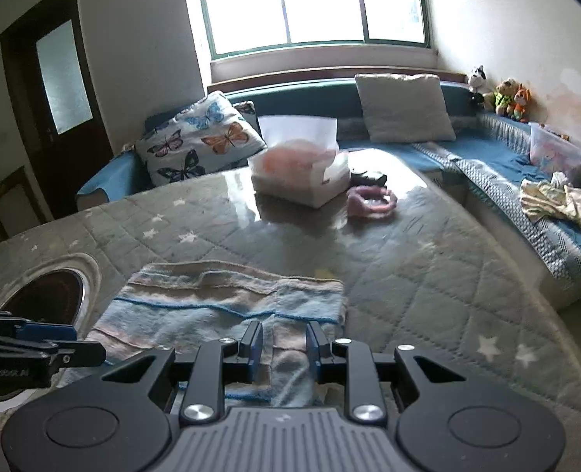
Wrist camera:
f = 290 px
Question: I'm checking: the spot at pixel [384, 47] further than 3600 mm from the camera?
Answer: No

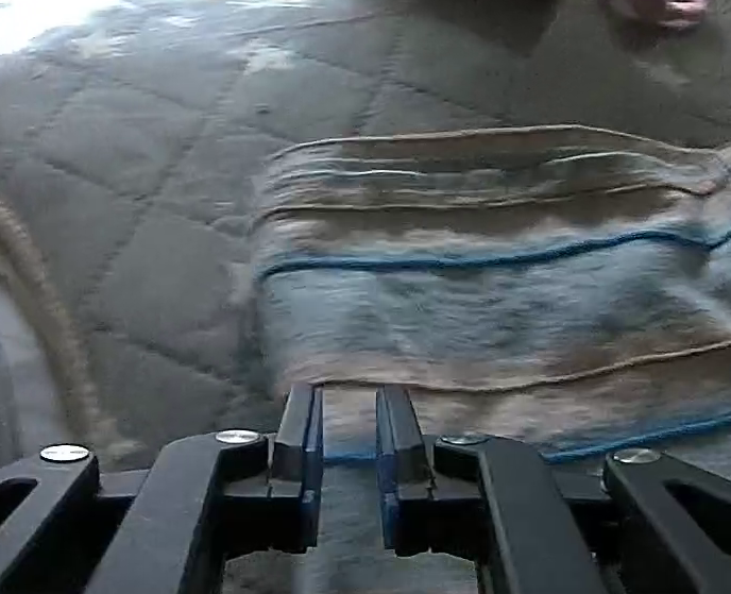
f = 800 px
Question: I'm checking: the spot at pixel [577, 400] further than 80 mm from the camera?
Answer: Yes

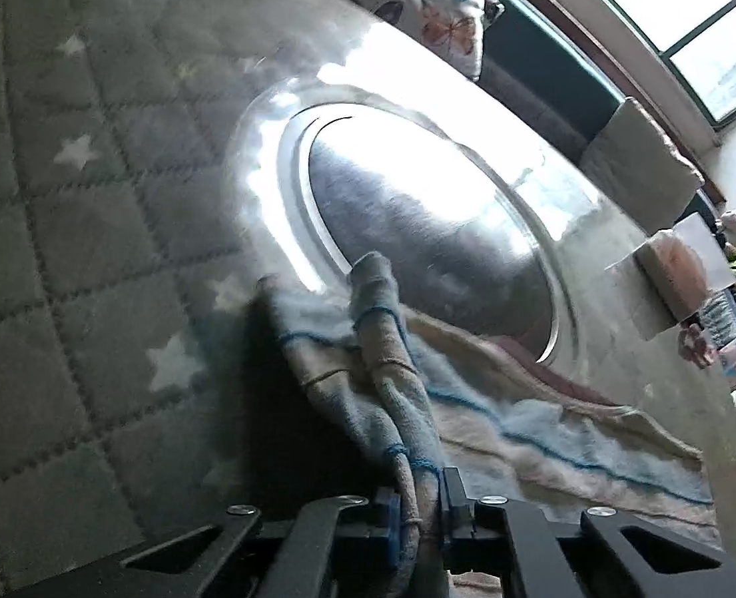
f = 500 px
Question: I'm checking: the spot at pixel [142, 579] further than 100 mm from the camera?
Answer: No

